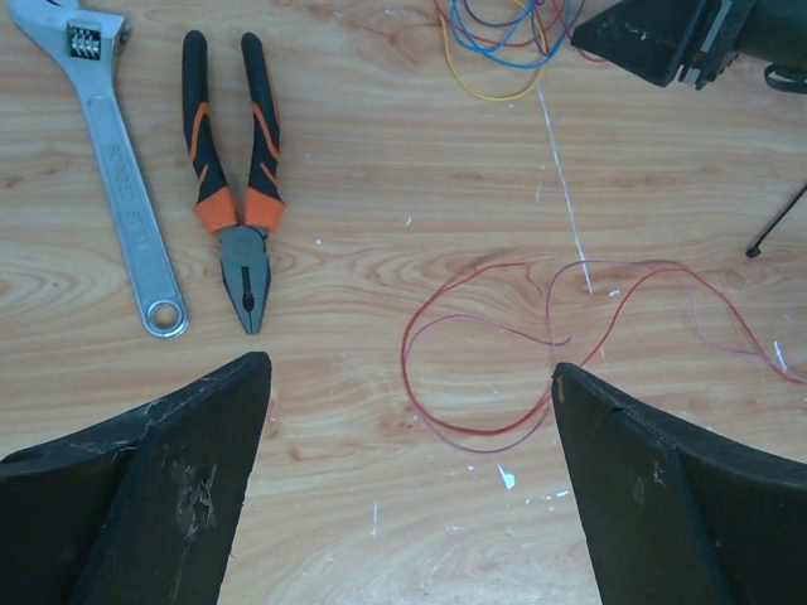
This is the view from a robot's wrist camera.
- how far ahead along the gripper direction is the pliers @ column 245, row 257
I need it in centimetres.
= 13.6
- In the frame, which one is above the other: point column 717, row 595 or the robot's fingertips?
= the robot's fingertips
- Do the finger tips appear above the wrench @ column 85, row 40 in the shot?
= no
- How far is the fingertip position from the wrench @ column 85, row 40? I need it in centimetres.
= 31.7
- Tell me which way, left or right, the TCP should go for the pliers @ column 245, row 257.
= left
